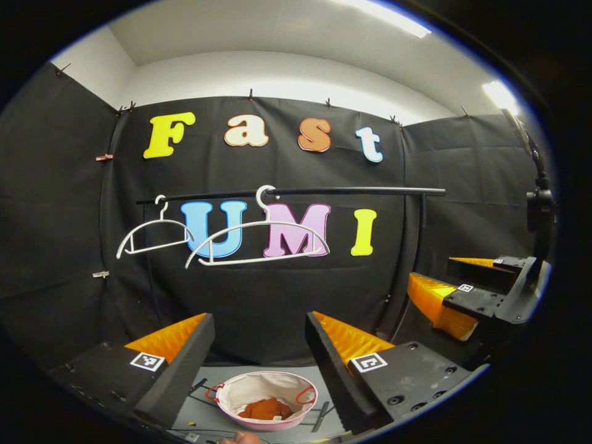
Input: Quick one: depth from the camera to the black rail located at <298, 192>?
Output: 46.2 centimetres
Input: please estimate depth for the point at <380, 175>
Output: 118.5 centimetres
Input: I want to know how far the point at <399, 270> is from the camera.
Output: 126.3 centimetres
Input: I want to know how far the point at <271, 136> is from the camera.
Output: 102.6 centimetres
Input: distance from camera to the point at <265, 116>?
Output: 102.0 centimetres
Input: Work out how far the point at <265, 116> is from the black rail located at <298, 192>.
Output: 86.8 centimetres
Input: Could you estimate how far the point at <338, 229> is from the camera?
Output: 110.3 centimetres
